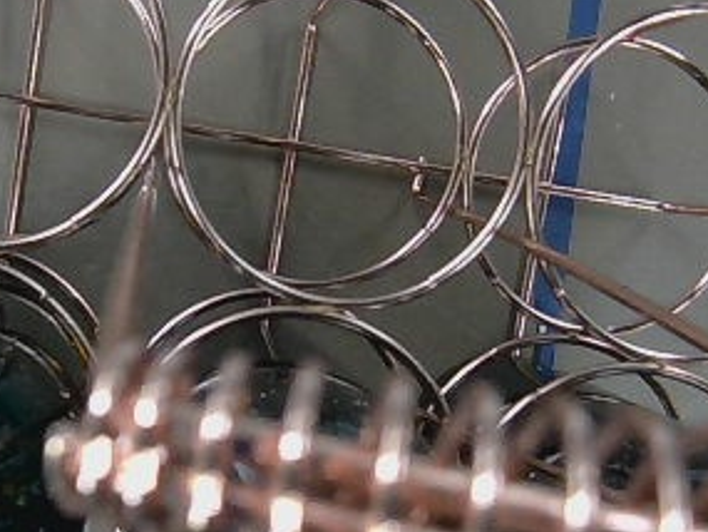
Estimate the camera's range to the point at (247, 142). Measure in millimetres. 388 millimetres
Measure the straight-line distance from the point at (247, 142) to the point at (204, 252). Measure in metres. 0.04 metres
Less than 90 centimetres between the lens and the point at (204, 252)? Yes
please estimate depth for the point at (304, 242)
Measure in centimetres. 39 centimetres
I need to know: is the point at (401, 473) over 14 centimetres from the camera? No
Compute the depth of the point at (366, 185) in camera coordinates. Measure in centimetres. 40 centimetres
